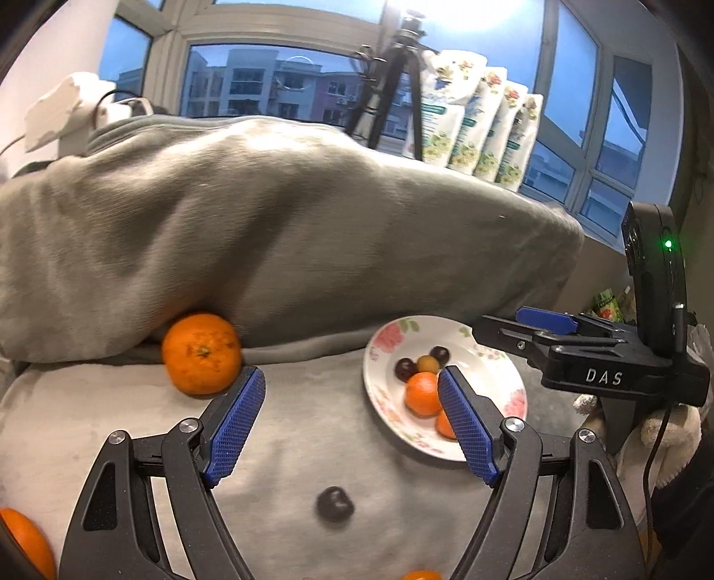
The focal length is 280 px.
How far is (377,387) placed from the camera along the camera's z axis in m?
0.23

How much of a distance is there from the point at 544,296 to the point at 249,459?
483 mm

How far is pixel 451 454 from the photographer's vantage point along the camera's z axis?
17.8cm

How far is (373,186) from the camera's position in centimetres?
19.7

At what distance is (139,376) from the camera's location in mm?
196

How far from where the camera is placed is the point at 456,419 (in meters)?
0.09

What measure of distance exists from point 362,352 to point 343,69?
3.046 feet

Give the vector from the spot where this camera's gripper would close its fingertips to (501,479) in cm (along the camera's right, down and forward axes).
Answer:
(4.3, 1.7, -7.5)

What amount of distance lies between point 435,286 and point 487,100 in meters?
0.36

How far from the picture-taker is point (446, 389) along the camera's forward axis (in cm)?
10.5

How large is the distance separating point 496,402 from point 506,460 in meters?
0.22

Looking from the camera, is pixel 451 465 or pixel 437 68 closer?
pixel 451 465

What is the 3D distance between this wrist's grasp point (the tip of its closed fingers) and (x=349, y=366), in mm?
148

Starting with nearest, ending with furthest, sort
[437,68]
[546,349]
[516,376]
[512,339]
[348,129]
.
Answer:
[546,349]
[512,339]
[516,376]
[348,129]
[437,68]

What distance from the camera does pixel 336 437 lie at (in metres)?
0.21

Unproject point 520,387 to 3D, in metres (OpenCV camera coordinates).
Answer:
(0.183, 0.098, 0.243)

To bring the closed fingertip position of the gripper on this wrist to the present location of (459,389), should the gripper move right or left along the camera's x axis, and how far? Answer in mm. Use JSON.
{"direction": "right", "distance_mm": 42}

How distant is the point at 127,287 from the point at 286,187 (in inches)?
5.87

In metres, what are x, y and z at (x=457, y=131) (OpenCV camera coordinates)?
(0.167, -0.260, 0.354)

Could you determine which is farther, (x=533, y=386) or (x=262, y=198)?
(x=533, y=386)

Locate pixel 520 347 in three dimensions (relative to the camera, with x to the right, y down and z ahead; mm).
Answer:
(95, 29, 131)

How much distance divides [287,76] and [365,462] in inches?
39.48

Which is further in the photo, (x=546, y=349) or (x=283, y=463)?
(x=283, y=463)

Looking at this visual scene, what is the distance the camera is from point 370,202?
0.20m

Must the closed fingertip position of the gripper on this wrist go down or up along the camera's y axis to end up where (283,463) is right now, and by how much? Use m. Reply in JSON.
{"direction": "down", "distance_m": 0.094}

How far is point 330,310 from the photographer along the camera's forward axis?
260 mm

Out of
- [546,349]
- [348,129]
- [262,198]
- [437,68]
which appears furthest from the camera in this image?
[437,68]
